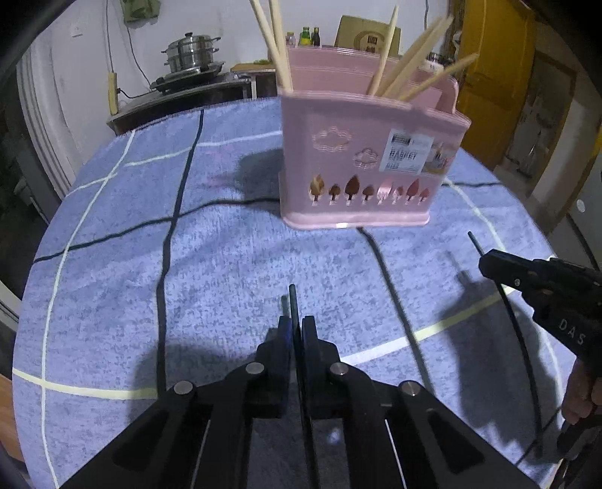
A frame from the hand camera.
- What distance separates the pink basket near (361, 169) from the camera?
- Roughly 153 millimetres
- Work out whether the point at (113, 246) or the point at (487, 273) is the more distant one.
- The point at (113, 246)
- Am I right that the thin black chopstick near (294, 301) is closer to the camera than the point at (268, 403), or not?
- No
- Based on this photo, what's the distance between the thin black chopstick near (294, 301) and the pink basket near (361, 169)?
- Roughly 103 millimetres
- How far are the point at (218, 316) and the point at (245, 123) from each other?
- Roughly 322 millimetres
